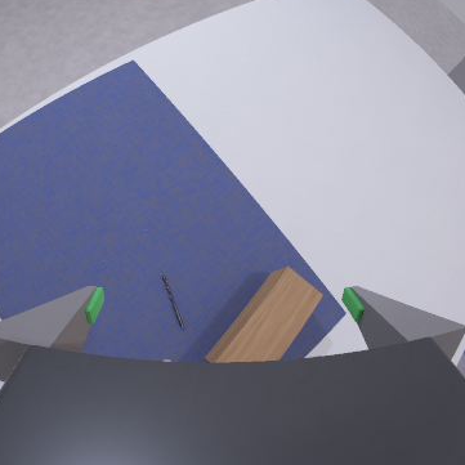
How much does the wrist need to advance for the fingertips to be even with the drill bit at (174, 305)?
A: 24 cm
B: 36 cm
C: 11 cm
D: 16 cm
D

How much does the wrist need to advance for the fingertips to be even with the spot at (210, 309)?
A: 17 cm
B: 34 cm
A

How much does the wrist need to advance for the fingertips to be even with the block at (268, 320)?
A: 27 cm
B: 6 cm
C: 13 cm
C

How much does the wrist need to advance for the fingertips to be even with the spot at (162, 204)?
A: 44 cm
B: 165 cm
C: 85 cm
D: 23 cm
D

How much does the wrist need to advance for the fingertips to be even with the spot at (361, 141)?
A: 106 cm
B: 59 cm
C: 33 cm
C

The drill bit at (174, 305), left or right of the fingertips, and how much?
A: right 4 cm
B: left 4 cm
B

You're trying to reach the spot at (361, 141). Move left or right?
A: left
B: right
B

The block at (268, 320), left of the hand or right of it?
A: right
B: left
A

